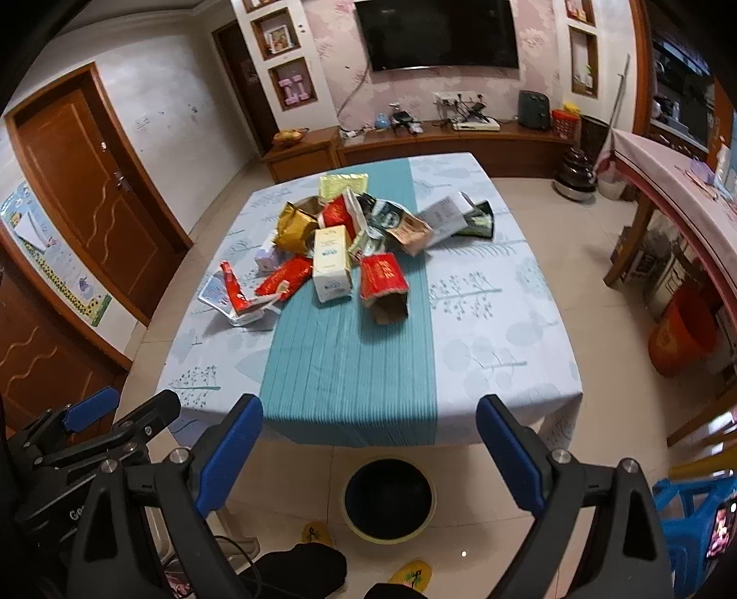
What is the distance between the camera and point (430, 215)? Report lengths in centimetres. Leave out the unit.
43.1
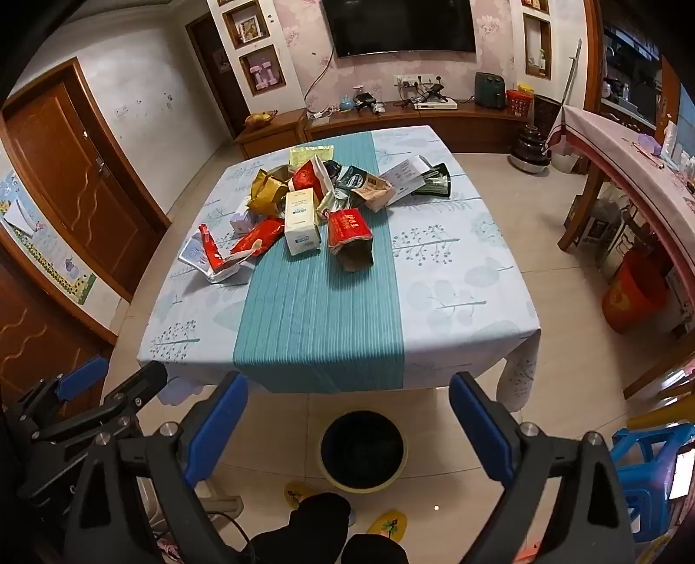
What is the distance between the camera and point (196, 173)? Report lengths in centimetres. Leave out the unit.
241.6
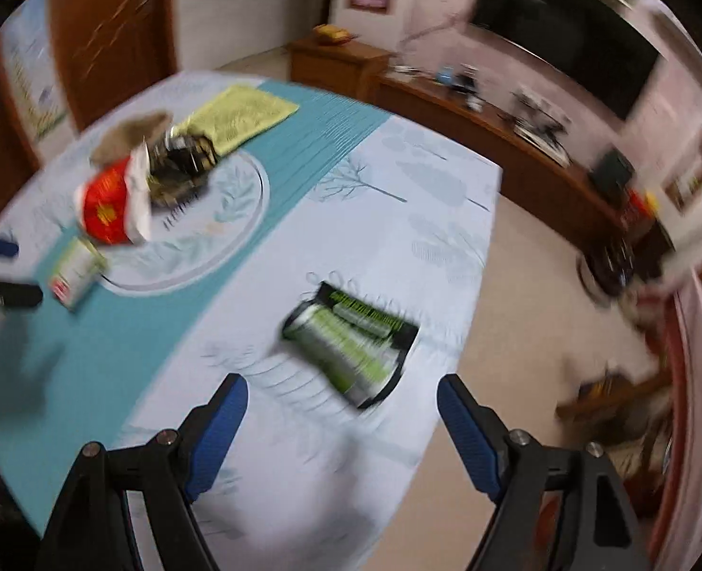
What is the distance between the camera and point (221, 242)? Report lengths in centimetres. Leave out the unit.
22.0
